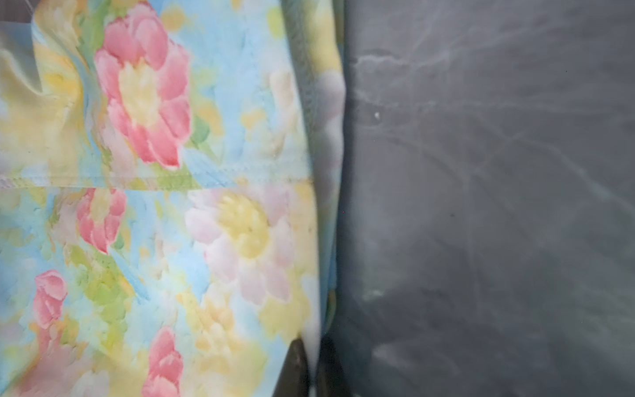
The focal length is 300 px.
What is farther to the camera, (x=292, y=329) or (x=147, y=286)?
(x=147, y=286)

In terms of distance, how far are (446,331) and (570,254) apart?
0.033 m

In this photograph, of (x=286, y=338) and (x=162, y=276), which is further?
(x=162, y=276)

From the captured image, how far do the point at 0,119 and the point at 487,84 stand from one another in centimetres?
21.2

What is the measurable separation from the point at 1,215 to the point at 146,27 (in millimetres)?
156

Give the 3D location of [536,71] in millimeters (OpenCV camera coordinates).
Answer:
(48, -27, 65)

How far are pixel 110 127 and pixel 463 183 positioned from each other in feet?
0.423

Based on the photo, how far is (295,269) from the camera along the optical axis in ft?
0.299

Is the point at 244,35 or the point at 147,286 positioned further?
the point at 147,286

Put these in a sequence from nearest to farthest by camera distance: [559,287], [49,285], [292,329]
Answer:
1. [559,287]
2. [292,329]
3. [49,285]

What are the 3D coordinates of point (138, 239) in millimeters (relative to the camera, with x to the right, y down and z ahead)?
(-78, 16, 129)

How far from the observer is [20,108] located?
14.1 centimetres

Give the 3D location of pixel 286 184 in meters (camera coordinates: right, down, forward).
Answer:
(-0.009, -0.004, 0.088)

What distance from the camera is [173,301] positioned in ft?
0.410

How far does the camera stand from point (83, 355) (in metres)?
0.162

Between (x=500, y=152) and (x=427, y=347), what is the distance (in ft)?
0.168

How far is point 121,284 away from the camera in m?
0.143

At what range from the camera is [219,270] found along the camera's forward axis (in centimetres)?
10.9

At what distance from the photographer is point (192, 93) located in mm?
94

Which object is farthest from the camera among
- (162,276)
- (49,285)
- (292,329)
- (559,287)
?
(49,285)

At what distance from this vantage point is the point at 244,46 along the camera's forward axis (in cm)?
8.4

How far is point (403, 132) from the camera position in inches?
3.21
